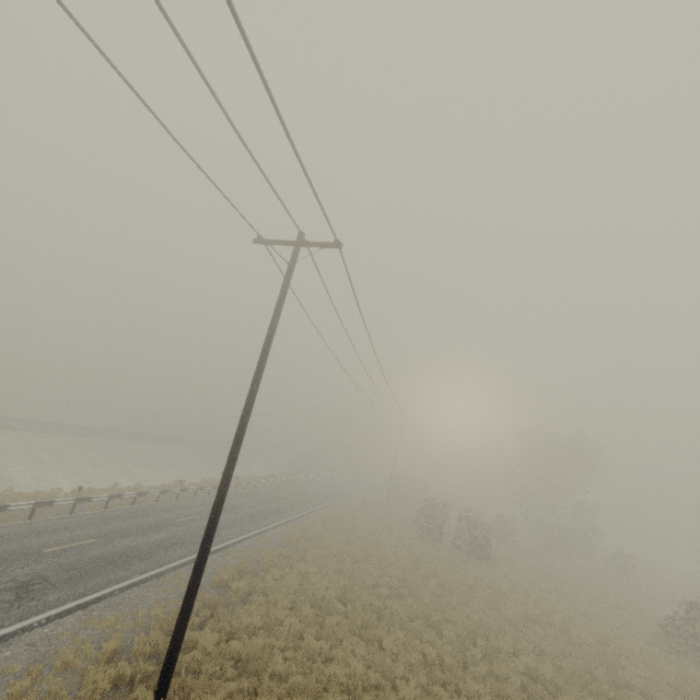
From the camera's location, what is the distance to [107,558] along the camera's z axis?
1384cm

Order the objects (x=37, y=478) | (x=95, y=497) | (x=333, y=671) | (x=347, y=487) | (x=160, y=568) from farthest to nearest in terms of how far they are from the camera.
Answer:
(x=347, y=487) → (x=37, y=478) → (x=95, y=497) → (x=160, y=568) → (x=333, y=671)

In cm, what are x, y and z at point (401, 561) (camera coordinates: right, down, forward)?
(339, 1382, 2286)

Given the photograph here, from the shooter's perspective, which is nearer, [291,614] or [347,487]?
[291,614]

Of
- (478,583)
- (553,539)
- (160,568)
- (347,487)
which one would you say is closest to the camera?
(160,568)

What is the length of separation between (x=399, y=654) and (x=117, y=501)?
19560 mm

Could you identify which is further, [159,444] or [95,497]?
[159,444]

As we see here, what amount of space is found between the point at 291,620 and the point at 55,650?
6560mm

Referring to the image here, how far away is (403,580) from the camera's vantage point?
19688 mm

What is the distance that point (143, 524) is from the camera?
60.3 ft

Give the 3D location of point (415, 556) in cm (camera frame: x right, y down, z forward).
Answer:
(446, 1414, 2400)

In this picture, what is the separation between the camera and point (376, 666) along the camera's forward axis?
1096 centimetres

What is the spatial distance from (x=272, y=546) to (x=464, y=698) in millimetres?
12930

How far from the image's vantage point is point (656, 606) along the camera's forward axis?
2533 centimetres

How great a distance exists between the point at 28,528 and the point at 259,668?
12627 mm

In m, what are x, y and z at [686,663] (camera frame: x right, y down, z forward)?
(15.77, 14.69, 16.41)

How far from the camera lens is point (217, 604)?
12.1m

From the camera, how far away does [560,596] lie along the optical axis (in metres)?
22.4

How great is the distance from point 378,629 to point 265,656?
4.95 meters

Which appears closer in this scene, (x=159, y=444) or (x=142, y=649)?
(x=142, y=649)
